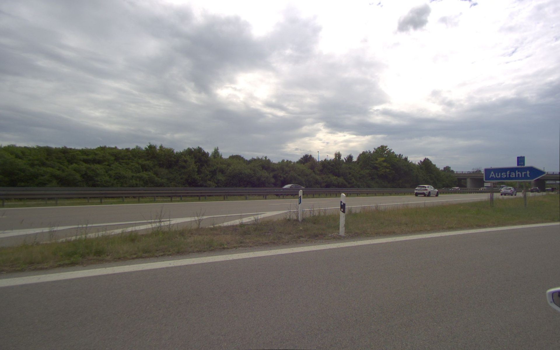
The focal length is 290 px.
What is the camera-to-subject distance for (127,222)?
868cm

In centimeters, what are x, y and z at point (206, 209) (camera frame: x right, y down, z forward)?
(-338, 138, 1274)

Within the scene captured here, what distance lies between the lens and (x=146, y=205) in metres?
14.1

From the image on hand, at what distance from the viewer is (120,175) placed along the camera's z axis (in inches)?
1305

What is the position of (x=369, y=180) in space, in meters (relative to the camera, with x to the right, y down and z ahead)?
(21.20, 0.76, 69.48)

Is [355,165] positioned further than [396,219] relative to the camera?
Yes

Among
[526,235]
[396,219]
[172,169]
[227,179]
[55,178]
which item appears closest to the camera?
[526,235]

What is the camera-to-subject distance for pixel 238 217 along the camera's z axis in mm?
10191

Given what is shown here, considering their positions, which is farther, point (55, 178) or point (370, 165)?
point (370, 165)

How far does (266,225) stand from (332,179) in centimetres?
5243

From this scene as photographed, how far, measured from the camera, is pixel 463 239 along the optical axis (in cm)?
721

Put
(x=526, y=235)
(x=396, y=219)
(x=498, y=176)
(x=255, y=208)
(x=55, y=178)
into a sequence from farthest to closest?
1. (x=55, y=178)
2. (x=498, y=176)
3. (x=255, y=208)
4. (x=396, y=219)
5. (x=526, y=235)

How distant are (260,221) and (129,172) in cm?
3051

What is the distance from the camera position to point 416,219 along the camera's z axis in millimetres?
10697

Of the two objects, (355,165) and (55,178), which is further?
(355,165)

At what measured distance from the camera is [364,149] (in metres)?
77.0

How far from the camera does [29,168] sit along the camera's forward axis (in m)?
27.7

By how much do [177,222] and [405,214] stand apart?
9114mm

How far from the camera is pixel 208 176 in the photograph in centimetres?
4247

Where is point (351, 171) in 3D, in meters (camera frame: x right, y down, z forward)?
(16.14, -1.32, 67.27)

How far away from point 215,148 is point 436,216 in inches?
1792

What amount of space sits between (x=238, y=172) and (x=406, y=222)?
3648 cm

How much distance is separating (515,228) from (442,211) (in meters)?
4.84
